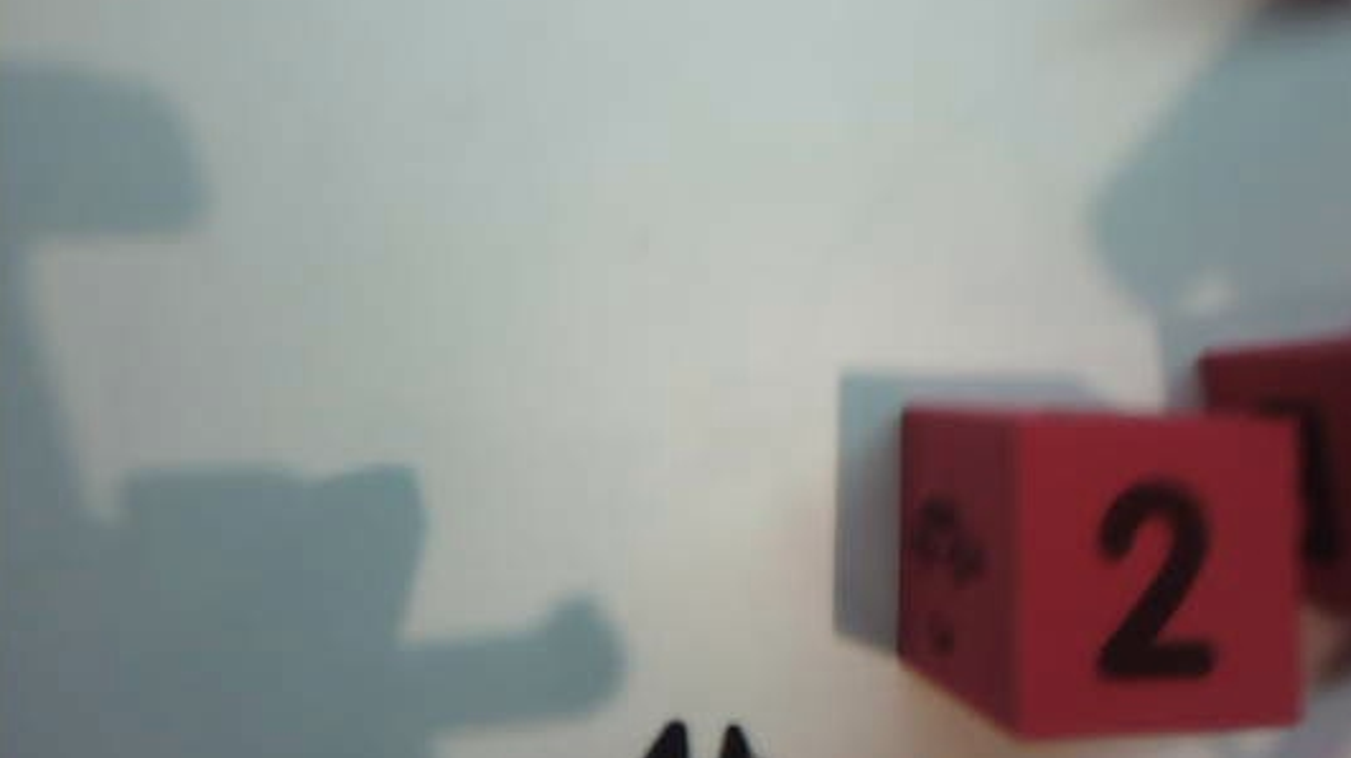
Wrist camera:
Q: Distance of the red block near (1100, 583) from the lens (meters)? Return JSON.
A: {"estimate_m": 0.179}
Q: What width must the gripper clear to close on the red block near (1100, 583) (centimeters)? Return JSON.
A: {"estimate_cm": 4.8}
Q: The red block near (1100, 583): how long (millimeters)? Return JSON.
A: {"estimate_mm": 68}
